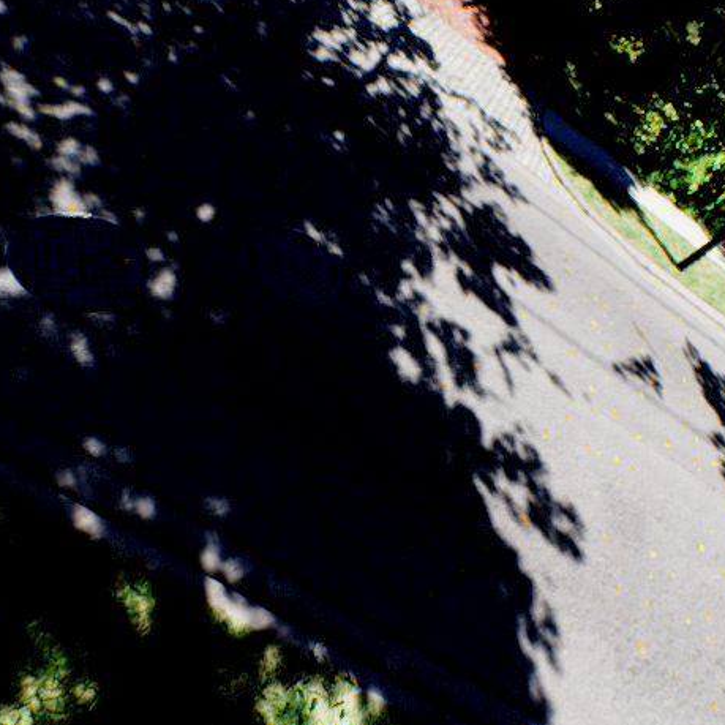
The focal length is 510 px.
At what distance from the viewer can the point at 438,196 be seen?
798 cm

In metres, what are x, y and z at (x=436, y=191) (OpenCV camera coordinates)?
(1.16, -2.62, 8.03)

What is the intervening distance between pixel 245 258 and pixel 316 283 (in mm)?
835

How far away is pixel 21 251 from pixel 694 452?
882 cm

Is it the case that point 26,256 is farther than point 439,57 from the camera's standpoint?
No

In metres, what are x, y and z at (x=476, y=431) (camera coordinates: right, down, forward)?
(1.32, 0.82, 5.79)

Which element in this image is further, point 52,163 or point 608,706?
point 52,163

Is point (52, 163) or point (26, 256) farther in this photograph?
point (52, 163)

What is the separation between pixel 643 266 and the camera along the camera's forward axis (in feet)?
32.6

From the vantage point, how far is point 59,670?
3014 mm

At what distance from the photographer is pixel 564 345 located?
7.44 m

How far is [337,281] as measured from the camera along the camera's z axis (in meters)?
6.07

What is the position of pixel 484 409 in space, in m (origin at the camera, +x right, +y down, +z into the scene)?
(1.46, 0.59, 6.03)

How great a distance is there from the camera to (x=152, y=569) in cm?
358

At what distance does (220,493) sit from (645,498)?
5.43 m

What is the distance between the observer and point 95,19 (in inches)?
261

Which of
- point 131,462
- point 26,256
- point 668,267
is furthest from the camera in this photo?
point 668,267

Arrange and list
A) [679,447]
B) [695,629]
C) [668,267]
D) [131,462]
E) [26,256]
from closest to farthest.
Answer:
[131,462] → [26,256] → [695,629] → [679,447] → [668,267]

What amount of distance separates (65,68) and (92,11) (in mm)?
1294

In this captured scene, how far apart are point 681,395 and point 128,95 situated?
8.96 metres

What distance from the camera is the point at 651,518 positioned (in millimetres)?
6324

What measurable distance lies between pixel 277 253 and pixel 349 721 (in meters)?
4.61

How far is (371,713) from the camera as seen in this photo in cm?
368
